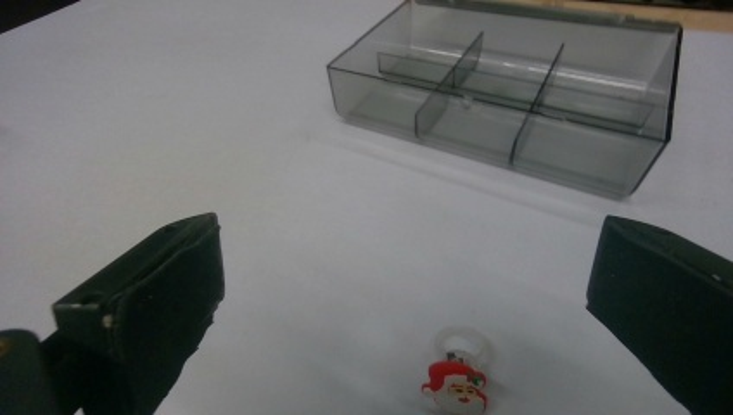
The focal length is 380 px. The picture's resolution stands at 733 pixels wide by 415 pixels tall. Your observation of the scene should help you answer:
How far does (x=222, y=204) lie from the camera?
8.89 inches

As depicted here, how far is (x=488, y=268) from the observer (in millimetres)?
181

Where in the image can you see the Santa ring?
(453, 383)

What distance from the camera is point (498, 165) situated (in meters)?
0.224

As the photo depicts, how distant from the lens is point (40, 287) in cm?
19.7

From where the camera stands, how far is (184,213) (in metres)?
0.224

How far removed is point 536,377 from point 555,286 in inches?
1.76

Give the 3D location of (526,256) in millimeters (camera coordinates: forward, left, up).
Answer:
(185, -79, -24)

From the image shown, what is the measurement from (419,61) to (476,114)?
129mm

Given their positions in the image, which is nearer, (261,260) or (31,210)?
(261,260)

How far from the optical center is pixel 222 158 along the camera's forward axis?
25.6 centimetres

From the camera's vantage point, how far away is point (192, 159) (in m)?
0.257

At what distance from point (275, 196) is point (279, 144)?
50 mm

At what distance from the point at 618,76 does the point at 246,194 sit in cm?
26.2

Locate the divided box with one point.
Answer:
[509, 95]

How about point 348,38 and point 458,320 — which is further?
point 348,38

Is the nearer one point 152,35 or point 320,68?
point 320,68

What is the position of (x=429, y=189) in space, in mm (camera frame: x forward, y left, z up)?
(220, -37, 10)

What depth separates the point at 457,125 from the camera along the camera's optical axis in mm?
215
